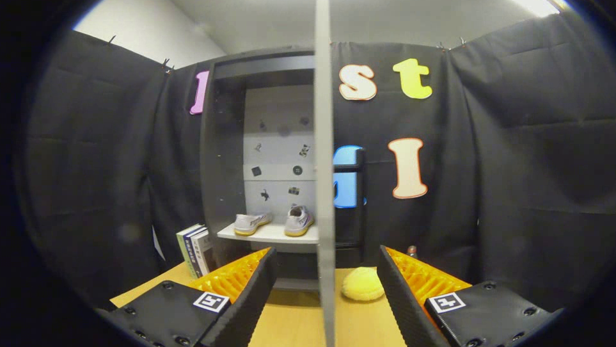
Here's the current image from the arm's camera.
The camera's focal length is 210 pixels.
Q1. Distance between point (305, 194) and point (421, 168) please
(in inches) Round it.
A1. approximately 22 in

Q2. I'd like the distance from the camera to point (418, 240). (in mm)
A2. approximately 897 mm

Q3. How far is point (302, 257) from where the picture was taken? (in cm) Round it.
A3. approximately 81 cm

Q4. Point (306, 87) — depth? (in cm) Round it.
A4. approximately 85 cm

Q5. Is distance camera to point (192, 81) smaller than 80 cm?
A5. no

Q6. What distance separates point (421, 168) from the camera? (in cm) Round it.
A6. approximately 87 cm

